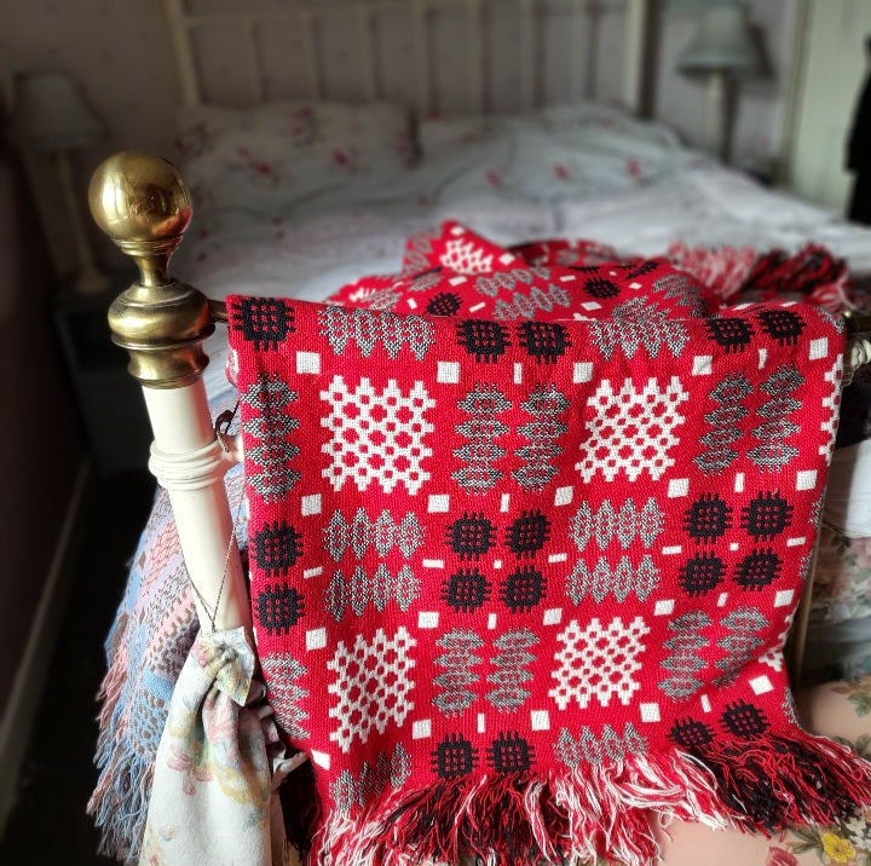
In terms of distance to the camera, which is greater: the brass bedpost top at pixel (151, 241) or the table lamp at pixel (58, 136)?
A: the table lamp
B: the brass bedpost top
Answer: A
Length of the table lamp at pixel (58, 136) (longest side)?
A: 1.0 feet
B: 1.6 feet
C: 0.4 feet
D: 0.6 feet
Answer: B
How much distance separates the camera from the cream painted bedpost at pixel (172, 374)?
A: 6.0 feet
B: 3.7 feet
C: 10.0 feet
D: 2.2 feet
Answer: B
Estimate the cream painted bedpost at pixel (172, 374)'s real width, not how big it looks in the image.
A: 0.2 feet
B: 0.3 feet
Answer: A
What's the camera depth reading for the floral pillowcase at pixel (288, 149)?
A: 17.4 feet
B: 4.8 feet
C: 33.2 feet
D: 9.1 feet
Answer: D
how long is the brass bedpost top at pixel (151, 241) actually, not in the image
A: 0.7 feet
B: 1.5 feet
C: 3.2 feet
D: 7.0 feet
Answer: A
